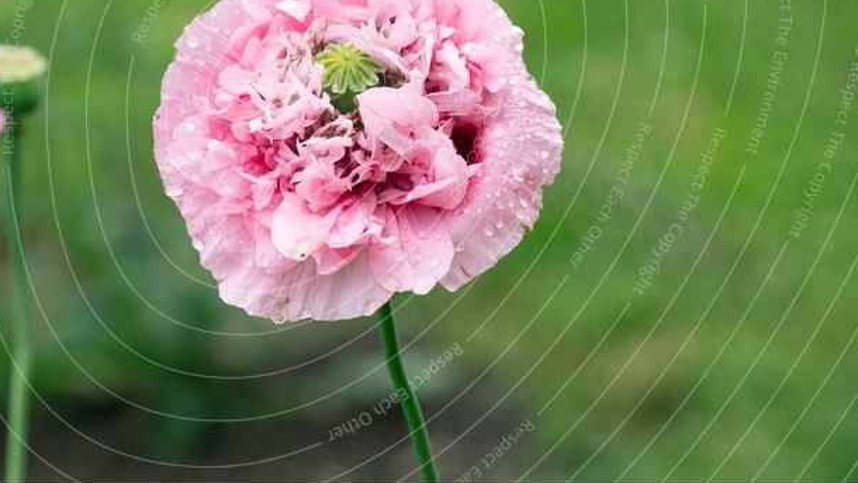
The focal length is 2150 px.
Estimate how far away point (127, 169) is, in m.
0.88
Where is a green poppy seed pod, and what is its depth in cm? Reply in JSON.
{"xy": [11, 78], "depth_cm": 63.8}
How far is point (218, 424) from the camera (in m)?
0.82
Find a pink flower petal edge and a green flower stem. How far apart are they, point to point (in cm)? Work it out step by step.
Pink flower petal edge: pixel (372, 158), depth: about 51.8 cm
Green flower stem: pixel (20, 318), depth: about 63.7 cm
Difference in the image plane: about 11.1 cm
Depth difference = 63.7 - 51.8 = 11.9 cm
Straight-line distance = sqrt(difference in the image plane^2 + depth difference^2) = sqrt(11.1^2 + 11.9^2) = 16.3 cm
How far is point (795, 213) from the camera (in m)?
0.91
